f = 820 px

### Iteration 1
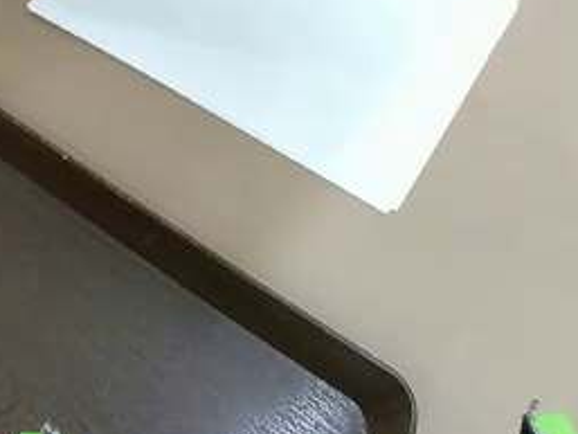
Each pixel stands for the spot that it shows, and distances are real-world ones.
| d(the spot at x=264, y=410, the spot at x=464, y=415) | 0.113 m |
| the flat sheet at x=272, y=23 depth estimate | 0.558 m |
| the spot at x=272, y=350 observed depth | 0.446 m |

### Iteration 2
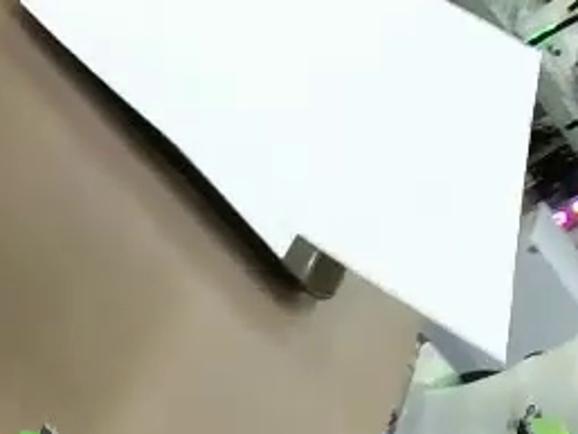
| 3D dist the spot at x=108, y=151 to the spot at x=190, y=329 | 0.155 m |

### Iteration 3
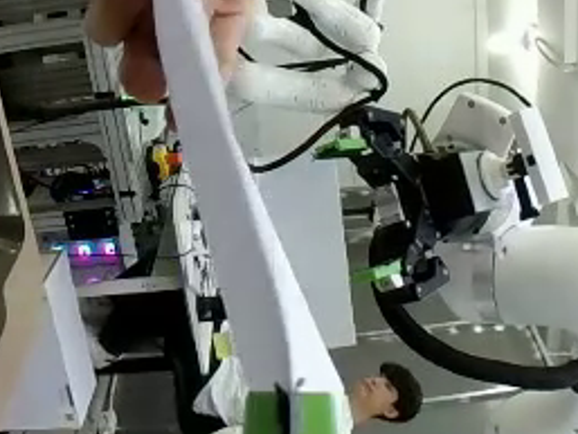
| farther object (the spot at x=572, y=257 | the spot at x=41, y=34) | the spot at x=41, y=34 |
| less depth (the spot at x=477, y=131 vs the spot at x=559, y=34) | the spot at x=477, y=131 |
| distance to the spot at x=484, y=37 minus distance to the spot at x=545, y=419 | 4.305 m |
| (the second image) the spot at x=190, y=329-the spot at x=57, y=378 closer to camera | the spot at x=57, y=378 |
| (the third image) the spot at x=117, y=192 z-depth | 2.188 m |
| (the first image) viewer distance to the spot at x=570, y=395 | 0.451 m |
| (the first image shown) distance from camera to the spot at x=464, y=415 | 0.442 m |
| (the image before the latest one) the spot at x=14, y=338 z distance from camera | 0.497 m |
